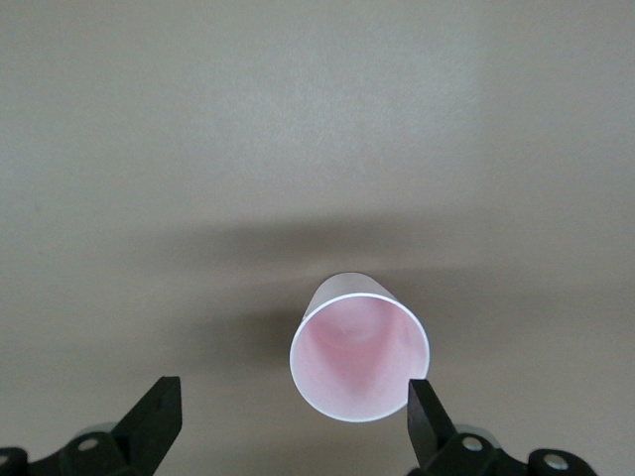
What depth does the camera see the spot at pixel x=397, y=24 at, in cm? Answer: 25.2
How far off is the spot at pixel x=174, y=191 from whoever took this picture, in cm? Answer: 27.1
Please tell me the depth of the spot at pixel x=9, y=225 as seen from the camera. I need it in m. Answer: 0.274
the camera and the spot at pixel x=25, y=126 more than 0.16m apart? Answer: Yes.
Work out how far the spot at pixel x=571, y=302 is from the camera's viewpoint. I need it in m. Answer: 0.291
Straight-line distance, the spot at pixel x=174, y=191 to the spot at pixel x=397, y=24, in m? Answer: 0.189
